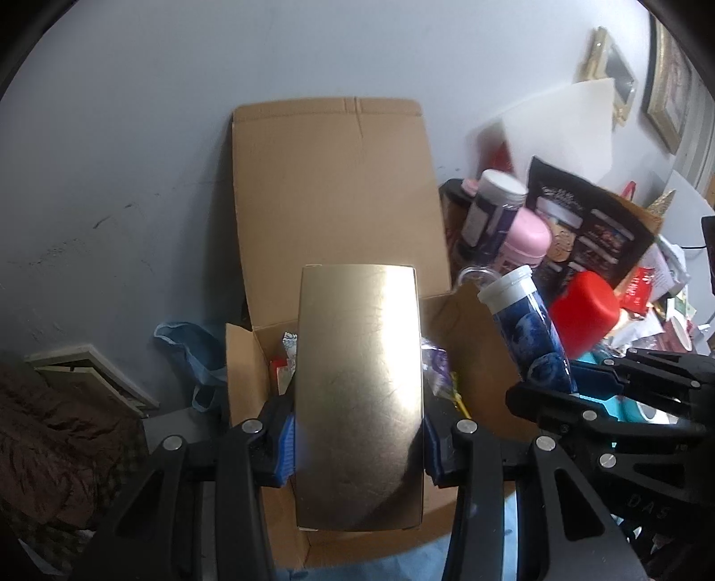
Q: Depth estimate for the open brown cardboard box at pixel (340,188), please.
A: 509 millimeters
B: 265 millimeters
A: B: 265 millimeters
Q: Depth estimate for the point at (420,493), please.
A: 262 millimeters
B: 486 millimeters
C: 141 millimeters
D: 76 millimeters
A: D: 76 millimeters
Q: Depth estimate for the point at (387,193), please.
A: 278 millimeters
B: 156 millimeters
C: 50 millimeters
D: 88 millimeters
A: A: 278 millimeters
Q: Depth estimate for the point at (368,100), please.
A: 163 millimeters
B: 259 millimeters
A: B: 259 millimeters
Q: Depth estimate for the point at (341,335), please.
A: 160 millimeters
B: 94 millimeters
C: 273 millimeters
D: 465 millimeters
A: B: 94 millimeters
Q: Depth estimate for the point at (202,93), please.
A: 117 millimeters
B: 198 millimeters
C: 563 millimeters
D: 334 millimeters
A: B: 198 millimeters
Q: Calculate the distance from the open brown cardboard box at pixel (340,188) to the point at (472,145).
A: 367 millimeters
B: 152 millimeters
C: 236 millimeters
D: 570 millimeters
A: C: 236 millimeters
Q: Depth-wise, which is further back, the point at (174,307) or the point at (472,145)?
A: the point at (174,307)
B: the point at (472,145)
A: A: the point at (174,307)
